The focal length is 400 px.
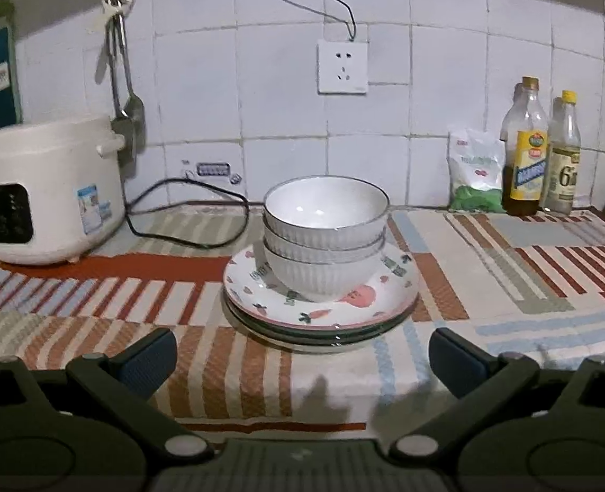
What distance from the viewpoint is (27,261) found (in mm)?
476

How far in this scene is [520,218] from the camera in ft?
2.16

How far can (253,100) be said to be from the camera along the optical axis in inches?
25.92

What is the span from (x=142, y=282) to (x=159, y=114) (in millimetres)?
350

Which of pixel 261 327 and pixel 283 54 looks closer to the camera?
pixel 261 327

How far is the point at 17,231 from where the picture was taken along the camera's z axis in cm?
45.2

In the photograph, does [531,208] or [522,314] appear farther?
[531,208]

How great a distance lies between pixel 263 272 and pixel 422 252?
9.24 inches

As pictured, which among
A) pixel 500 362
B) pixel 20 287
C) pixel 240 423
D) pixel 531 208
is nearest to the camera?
pixel 500 362

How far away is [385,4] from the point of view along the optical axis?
1.909 feet

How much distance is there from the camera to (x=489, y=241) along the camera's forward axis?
565 mm

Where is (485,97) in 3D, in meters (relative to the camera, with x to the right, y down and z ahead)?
(0.343, -0.276, 0.645)

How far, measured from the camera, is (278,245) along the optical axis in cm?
35.9

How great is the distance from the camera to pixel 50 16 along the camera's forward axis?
568mm

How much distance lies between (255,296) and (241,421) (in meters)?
0.13

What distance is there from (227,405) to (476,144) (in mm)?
617

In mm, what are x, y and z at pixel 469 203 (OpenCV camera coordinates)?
(306, -77, 678)

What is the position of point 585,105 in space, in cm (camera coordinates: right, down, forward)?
(59.7, -29.1, 63.5)

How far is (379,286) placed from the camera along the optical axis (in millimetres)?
423

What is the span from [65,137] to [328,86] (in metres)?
0.43

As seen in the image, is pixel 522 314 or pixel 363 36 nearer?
pixel 522 314

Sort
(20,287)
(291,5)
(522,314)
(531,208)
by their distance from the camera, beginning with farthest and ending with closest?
1. (531,208)
2. (291,5)
3. (20,287)
4. (522,314)

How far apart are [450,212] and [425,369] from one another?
42.9 centimetres
